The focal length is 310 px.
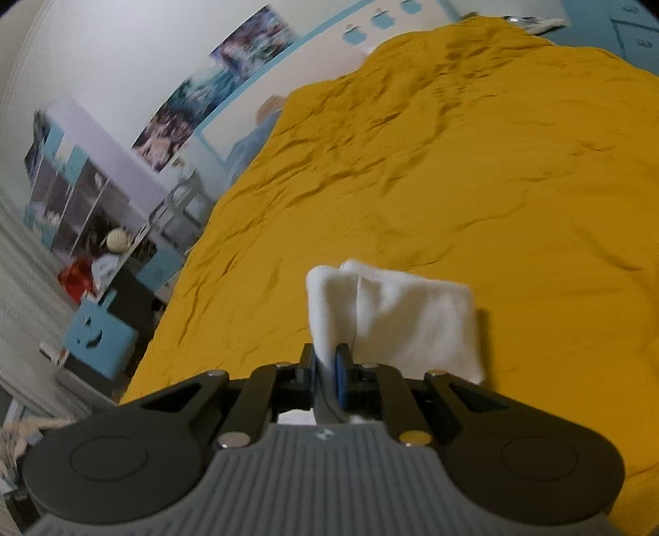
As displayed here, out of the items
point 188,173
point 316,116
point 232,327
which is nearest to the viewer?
point 232,327

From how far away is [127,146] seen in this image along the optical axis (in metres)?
1.561

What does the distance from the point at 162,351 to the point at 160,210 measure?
1.149 m

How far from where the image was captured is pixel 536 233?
265 millimetres

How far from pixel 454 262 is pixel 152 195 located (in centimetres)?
195.0

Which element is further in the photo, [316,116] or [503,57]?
[316,116]

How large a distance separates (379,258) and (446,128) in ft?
1.150

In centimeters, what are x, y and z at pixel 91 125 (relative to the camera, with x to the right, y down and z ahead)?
(-153.6, -99.5, 137.3)

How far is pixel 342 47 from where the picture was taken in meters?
1.152

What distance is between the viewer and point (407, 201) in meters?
0.464

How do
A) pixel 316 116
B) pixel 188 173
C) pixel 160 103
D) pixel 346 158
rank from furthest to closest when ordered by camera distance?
pixel 188 173 → pixel 160 103 → pixel 316 116 → pixel 346 158

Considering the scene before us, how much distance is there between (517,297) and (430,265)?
0.395 ft

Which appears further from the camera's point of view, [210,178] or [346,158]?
[210,178]

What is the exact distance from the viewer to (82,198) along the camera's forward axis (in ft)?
5.310

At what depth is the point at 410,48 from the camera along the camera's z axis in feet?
2.748

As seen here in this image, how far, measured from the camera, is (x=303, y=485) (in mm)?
45

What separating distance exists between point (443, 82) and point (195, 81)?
1328mm

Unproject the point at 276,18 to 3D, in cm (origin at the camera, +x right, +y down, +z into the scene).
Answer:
(-24.8, -126.9, 108.6)

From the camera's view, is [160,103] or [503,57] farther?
[160,103]

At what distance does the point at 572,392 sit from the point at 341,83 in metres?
1.114

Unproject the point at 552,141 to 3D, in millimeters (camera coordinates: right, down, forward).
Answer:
(321, -195, 320)

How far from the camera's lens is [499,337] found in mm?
234

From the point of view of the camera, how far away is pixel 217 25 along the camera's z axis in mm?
1099
